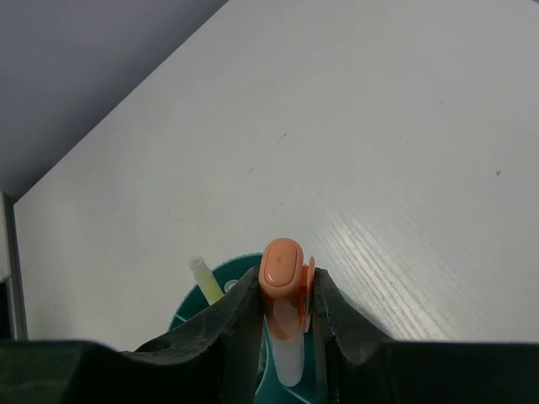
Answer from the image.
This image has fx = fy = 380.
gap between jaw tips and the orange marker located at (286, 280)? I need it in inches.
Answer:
0.7
